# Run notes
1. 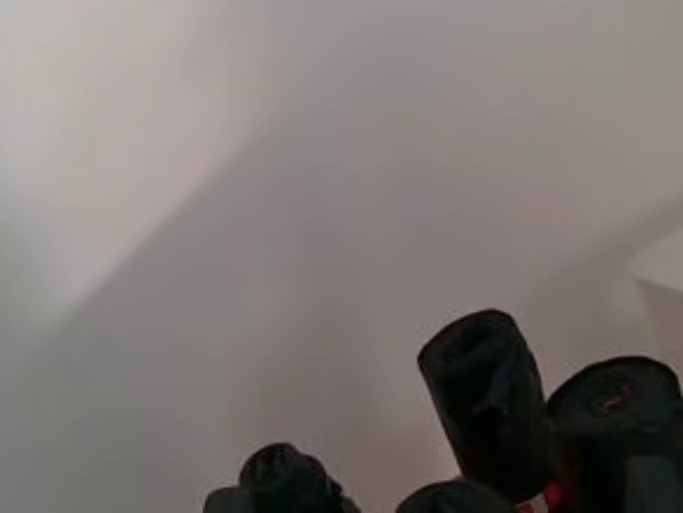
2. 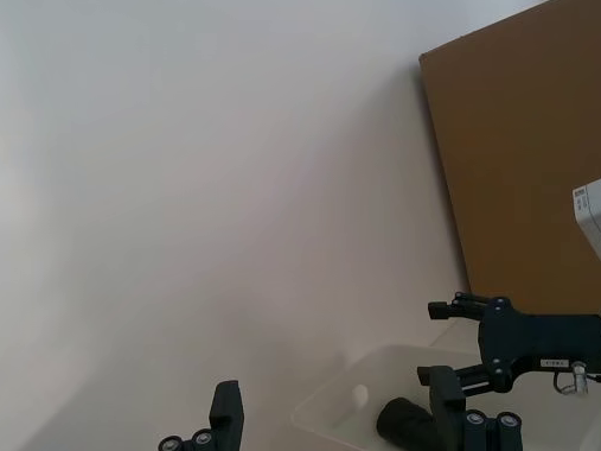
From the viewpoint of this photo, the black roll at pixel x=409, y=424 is 57.4 cm away.
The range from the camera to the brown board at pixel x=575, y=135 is 69.2 cm.
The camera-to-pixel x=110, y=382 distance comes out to 46.8 cm.
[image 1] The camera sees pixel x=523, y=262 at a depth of 55.3 cm.
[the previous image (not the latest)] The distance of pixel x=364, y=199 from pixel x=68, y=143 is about 15.8 cm.
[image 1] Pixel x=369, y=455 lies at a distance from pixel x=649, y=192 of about 24.6 cm.
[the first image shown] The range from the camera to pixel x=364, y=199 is 50.7 cm.
